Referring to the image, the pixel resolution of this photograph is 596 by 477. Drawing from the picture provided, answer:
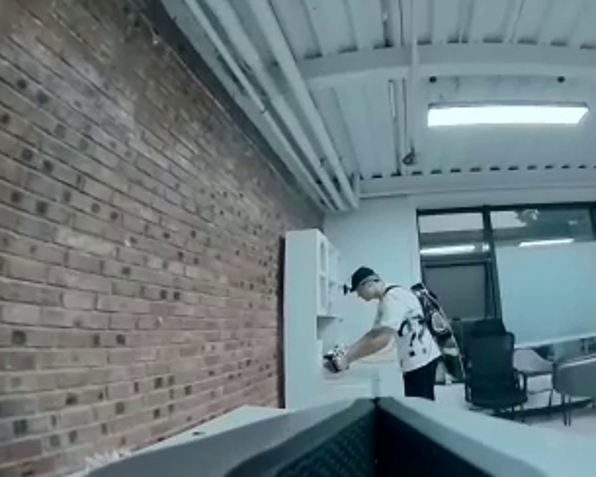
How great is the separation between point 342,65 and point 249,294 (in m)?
1.537

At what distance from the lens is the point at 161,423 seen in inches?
40.26

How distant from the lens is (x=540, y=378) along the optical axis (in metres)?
2.141

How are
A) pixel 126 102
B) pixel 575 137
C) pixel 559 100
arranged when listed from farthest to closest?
pixel 575 137 > pixel 559 100 > pixel 126 102

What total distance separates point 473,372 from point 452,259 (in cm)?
129.3

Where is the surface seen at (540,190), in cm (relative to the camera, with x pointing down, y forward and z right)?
(-56.4, 256.9, 266.0)

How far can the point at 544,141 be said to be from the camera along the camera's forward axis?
213.2 centimetres

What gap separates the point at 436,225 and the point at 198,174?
274.1 centimetres

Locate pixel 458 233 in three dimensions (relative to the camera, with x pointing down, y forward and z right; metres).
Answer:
(-0.063, 3.078, 1.843)

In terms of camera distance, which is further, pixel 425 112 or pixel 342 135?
pixel 342 135

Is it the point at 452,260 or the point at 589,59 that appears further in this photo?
the point at 452,260

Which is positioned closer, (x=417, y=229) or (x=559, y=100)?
(x=559, y=100)

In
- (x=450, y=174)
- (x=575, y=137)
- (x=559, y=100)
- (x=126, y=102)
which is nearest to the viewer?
(x=126, y=102)

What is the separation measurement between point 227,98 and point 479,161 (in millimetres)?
2513

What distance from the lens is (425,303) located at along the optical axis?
1972 mm

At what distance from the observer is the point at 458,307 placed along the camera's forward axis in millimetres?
2920

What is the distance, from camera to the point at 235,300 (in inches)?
65.29

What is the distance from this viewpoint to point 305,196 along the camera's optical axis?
9.681 ft

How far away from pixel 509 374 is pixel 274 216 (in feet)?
8.481

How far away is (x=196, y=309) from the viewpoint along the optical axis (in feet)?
4.418

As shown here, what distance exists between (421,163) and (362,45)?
157.3 centimetres

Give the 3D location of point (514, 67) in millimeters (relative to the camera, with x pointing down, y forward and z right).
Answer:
(-1064, 1323, 1251)

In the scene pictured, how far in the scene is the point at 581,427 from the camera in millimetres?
1615
